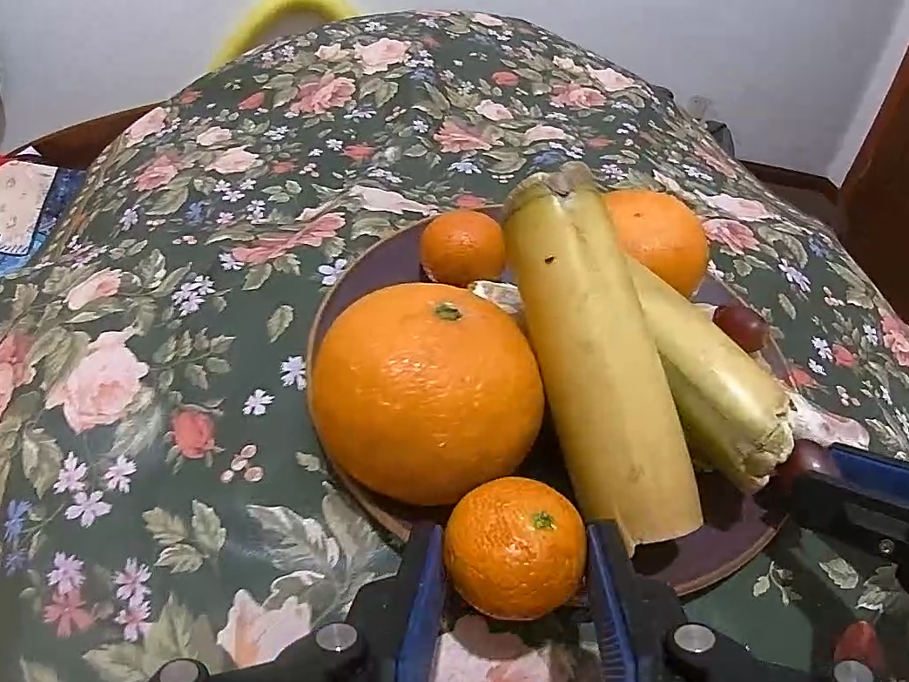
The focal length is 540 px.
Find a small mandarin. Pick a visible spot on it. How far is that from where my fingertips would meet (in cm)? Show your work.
Where the fingertips would meet: pixel (518, 541), depth ≈ 13.1 cm
Small mandarin: pixel (515, 546), depth ≈ 10.8 cm
Ahead = object depth − fingertip depth = 10.8 − 13.1 = -2.3 cm
Right of the fingertips ≈ 0.0 cm
Down from the fingertips ≈ -0.5 cm
Total distance = √(ahead² + right² + down²) = √((-2.3)² + 0.0² + (-0.5)²) = 2.4 cm
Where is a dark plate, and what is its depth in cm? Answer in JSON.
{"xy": [727, 568], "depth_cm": 14.8}
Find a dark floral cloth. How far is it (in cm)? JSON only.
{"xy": [109, 396], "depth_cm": 15.4}
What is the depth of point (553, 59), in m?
0.52
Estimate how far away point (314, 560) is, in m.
0.14
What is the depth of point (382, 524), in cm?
15.4
